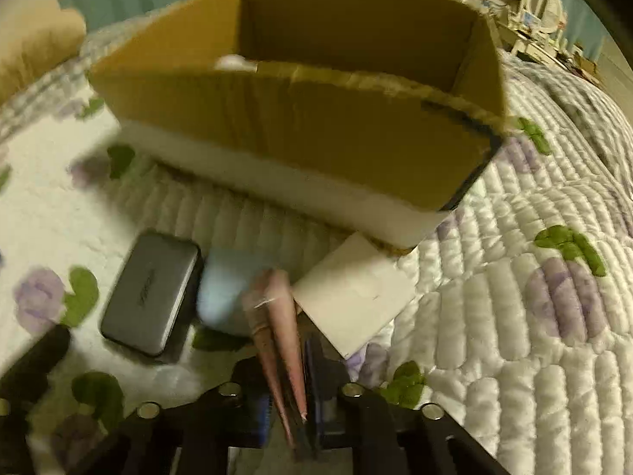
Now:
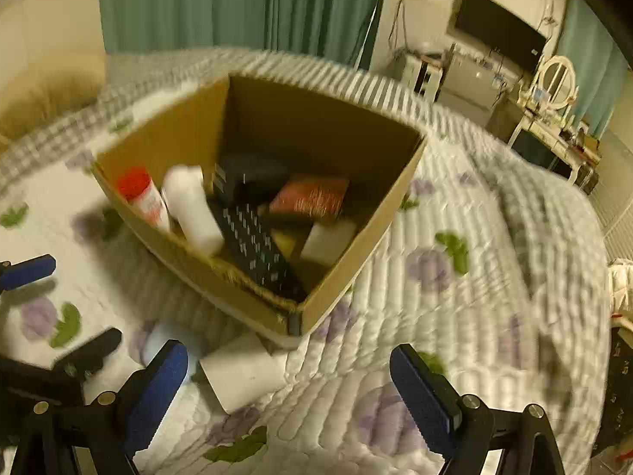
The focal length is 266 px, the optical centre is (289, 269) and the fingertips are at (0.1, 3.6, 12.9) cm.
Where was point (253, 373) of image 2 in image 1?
[374, 290]
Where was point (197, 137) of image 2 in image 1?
[214, 41]
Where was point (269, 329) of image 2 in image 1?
[408, 205]
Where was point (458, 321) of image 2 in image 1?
[569, 195]
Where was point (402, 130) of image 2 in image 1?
[459, 11]
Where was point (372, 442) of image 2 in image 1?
[562, 333]
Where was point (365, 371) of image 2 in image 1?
[508, 258]
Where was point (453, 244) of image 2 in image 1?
[527, 128]
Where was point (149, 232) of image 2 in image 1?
[195, 91]
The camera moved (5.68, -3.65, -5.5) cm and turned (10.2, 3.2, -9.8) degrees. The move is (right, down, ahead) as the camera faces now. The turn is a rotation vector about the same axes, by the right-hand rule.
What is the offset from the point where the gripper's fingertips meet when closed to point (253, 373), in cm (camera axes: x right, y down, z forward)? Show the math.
Same point in image 1: (374, 290)
Lens distortion: small
Without the rotation = (374, 290) rotated by (-10.2, -3.2, 9.8) degrees = (352, 351)
Parallax in x = 352 - 253 = 99 px
Pixels from centre = 352 - 289 = 63 px
Depth = (focal length * move right - pixels from centre * move ahead) / parallax = (266 * 5.68 - 63 * (-5.5)) / 99 = (1510.88 - (-346.5)) / 99 = 1857.38 / 99 = 18.8 cm
Right of the camera ≈ -2.7 cm
Down from the camera ≈ 7.8 cm
Offset = (right, down, depth) - fingertips = (-2.7, 7.8, 18.8) - (0.1, 3.6, 12.9) = (-2.8, 4.2, 5.9) cm
Would the fingertips close on that exact spot? no
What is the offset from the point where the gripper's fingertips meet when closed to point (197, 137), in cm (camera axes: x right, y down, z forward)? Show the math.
Same point in image 1: (214, 41)
Lens distortion: too large to triangulate
Estimated depth ≈ 25.9 cm
Right of the camera ≈ -10.3 cm
Down from the camera ≈ -14.7 cm
Offset = (right, down, depth) - fingertips = (-10.3, -14.7, 25.9) - (0.1, 3.6, 12.9) = (-10.4, -18.3, 13.0) cm
Would the fingertips close on that exact spot? no
